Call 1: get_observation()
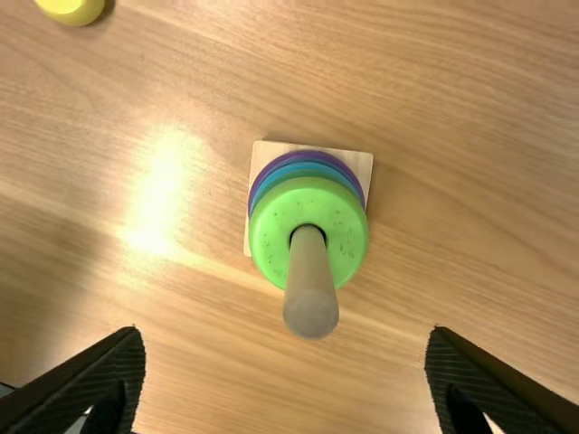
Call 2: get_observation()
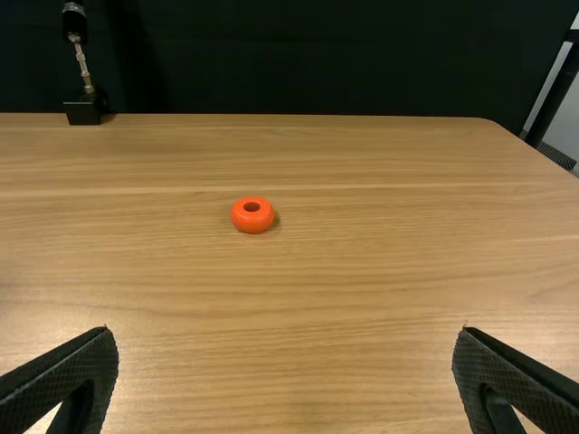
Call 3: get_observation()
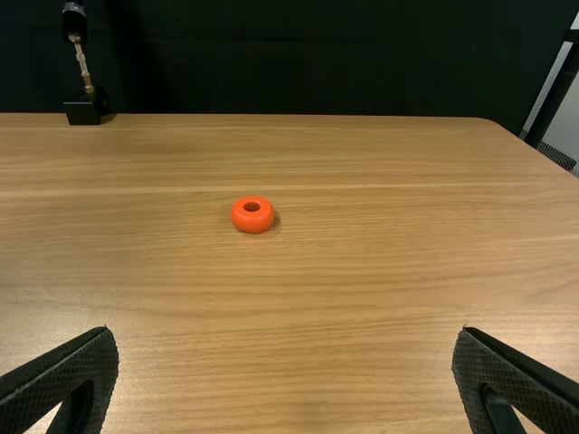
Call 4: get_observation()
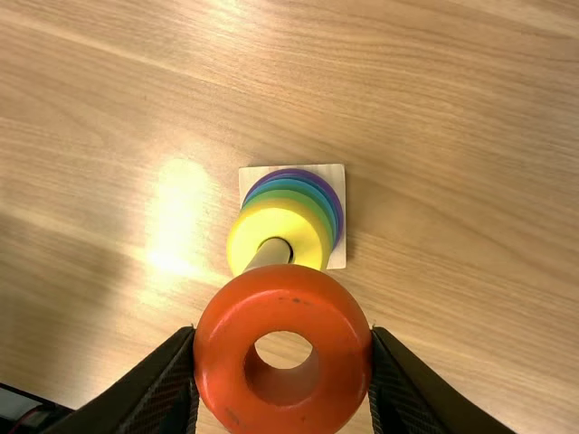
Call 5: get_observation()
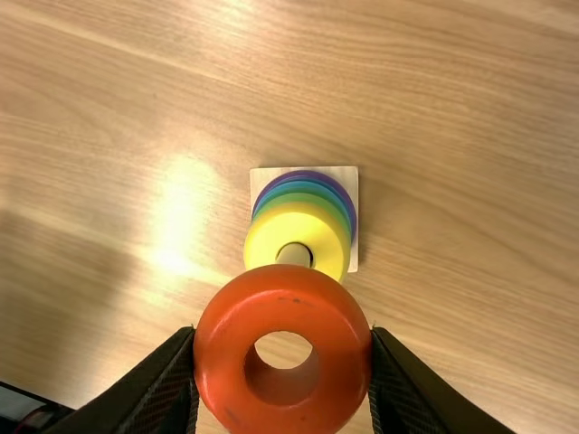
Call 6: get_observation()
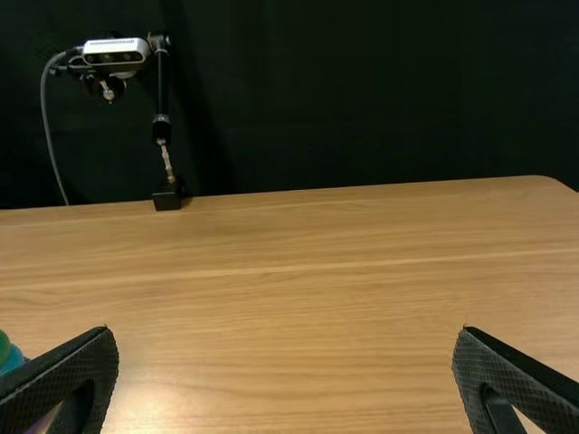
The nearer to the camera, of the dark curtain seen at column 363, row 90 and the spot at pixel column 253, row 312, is the spot at pixel column 253, row 312.
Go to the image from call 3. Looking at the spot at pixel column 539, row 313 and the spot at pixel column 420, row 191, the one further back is the spot at pixel column 420, row 191.
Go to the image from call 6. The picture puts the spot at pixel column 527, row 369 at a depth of 2.7 inches.
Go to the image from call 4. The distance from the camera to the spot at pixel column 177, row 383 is 3.0 inches.
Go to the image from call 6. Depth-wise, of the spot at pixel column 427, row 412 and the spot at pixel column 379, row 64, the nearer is the spot at pixel column 427, row 412.
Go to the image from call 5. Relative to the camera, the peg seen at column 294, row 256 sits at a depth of 5.8 inches.
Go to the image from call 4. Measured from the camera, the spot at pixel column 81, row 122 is 11.9 inches away.
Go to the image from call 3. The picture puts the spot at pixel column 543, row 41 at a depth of 26.9 inches.
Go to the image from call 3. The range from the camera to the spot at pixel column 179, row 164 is 17.8 inches.
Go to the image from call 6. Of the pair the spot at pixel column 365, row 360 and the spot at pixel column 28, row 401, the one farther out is the spot at pixel column 365, row 360.
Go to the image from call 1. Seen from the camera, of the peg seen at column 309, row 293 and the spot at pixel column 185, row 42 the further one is the spot at pixel column 185, row 42.
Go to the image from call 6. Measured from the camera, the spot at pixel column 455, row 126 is 28.2 inches away.
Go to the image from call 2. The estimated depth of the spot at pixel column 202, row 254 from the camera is 12.7 inches.
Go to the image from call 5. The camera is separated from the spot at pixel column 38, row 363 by 13.4 inches.
